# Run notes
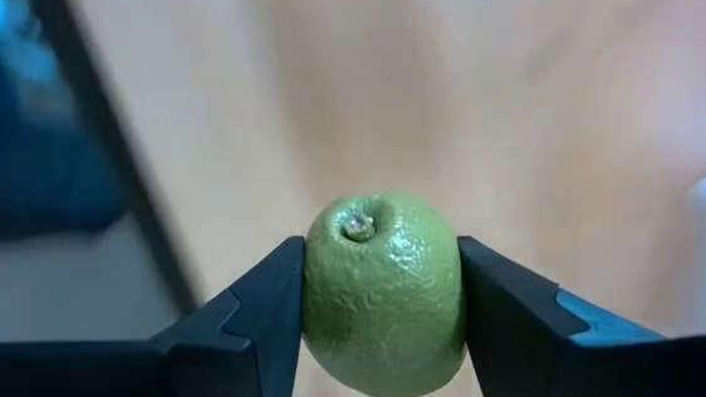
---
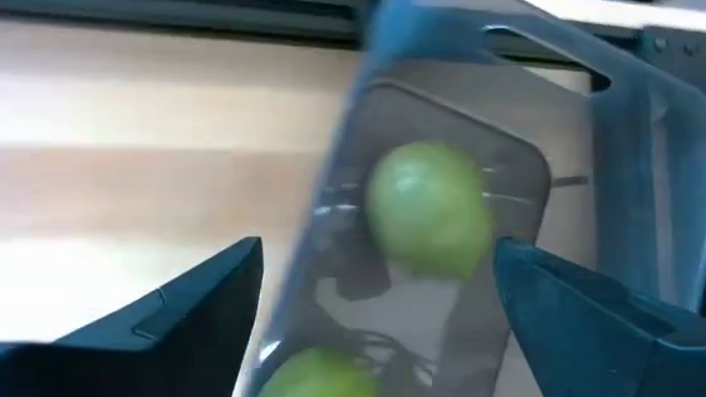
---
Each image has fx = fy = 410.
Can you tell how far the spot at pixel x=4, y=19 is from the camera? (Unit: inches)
6.9
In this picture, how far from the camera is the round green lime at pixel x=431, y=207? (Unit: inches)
6.8
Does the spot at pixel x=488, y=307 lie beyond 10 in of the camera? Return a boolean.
False
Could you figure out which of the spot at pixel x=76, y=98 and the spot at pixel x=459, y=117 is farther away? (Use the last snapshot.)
spot at pixel x=459, y=117
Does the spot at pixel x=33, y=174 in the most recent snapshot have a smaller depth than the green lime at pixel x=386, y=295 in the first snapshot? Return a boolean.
False
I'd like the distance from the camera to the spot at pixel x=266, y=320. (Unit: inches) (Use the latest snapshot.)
7.6
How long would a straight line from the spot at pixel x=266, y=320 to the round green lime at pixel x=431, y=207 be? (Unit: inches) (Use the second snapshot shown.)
3.6
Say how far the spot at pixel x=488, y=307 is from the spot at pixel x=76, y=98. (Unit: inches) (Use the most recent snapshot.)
8.7
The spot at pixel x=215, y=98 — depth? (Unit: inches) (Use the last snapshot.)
7.7
